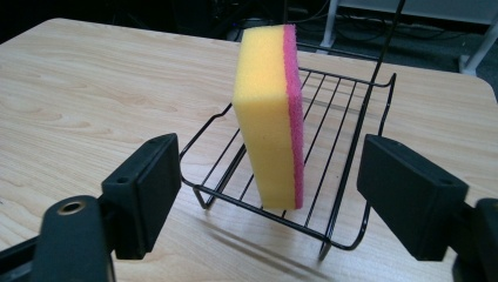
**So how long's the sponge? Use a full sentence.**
The actual length of the sponge is close to 4.7 inches.

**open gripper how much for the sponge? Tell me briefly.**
The sponge has a width of 1.2 inches.

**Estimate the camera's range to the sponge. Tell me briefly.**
The scene depth at the sponge is 4.5 inches.

